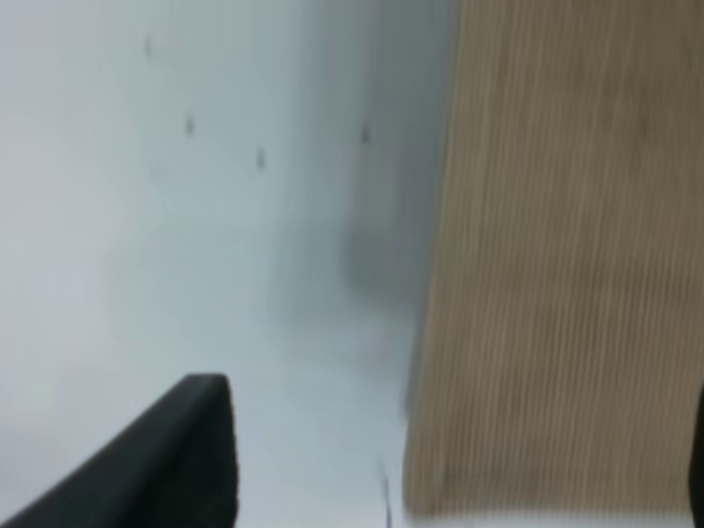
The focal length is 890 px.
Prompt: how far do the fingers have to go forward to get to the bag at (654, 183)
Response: 13.0cm

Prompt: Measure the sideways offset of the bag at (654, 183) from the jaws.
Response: 5.7cm to the right

